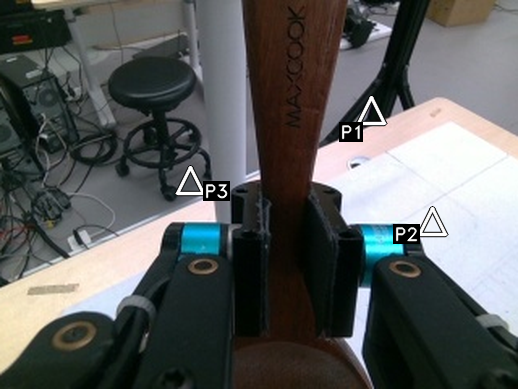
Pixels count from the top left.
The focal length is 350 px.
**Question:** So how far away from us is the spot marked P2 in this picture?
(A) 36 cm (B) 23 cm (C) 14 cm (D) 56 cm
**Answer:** D

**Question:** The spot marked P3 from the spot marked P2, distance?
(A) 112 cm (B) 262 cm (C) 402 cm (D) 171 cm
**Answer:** A

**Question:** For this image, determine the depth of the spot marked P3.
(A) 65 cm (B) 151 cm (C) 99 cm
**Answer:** B

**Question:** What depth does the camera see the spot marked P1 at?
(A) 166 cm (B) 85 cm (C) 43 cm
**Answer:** A

